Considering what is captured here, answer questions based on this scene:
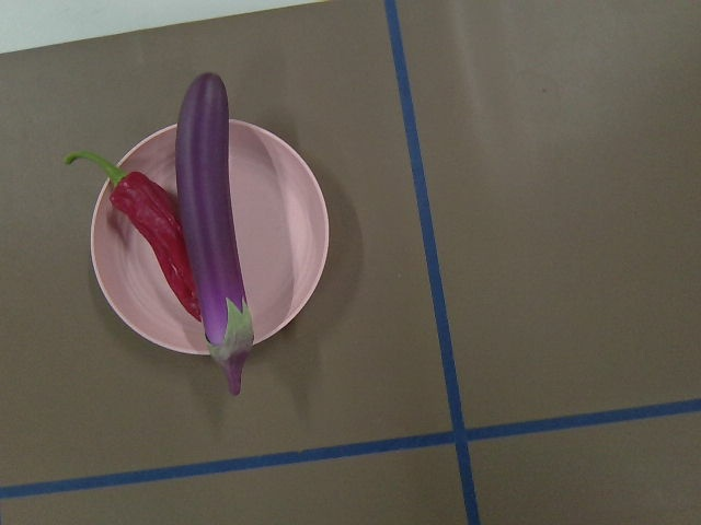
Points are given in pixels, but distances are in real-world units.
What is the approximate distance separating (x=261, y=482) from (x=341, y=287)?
17.7cm

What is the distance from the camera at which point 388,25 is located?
0.46 m

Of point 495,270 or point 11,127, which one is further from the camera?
point 11,127

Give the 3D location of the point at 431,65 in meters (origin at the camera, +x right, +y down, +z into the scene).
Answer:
(0.071, -0.177, 0.450)

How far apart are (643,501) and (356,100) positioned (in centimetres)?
41.2

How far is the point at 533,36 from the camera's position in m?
0.45

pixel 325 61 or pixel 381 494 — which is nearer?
pixel 381 494

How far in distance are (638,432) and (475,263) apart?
0.622 feet

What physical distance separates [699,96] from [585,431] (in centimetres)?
30.2

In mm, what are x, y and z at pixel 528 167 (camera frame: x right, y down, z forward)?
(153, -83, 437)

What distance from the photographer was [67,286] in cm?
44.9

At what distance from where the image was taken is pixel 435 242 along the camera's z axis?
435 mm

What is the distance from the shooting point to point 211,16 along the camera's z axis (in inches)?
18.14

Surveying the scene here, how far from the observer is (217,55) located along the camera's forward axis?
1.516 ft

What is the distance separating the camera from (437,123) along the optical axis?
445 mm

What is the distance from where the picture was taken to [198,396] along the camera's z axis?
435 mm

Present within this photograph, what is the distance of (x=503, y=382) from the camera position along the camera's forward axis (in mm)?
422

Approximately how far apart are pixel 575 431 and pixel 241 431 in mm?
277

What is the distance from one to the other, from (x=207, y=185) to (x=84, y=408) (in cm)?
22.7

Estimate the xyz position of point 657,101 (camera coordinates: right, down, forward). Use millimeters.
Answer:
(265, -141, 436)

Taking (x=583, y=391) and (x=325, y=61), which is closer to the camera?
(x=583, y=391)
